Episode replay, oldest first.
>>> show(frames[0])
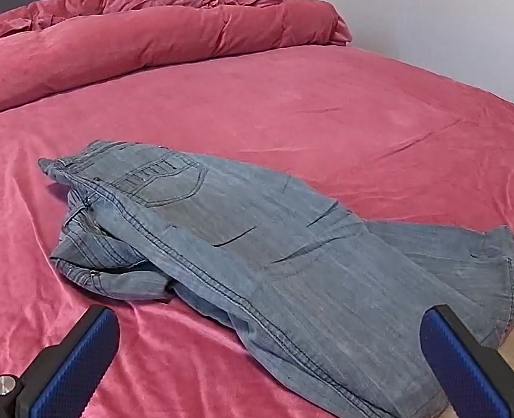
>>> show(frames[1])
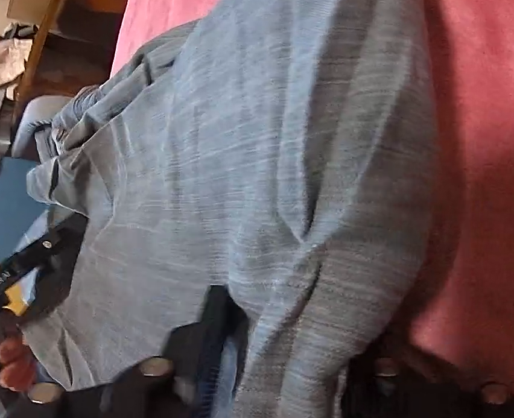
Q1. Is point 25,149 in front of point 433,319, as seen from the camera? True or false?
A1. False

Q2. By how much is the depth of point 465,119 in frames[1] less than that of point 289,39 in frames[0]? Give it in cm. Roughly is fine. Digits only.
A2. 111

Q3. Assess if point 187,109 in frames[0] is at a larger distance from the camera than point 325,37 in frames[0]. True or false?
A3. False

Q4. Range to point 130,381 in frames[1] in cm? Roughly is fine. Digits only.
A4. 7

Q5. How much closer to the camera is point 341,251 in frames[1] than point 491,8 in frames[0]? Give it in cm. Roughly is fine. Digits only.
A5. 123

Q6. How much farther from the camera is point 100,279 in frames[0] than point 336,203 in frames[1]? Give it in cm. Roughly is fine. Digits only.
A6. 27

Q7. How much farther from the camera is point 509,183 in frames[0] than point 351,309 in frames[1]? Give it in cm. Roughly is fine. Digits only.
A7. 48

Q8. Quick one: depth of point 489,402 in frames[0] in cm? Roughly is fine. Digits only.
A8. 6

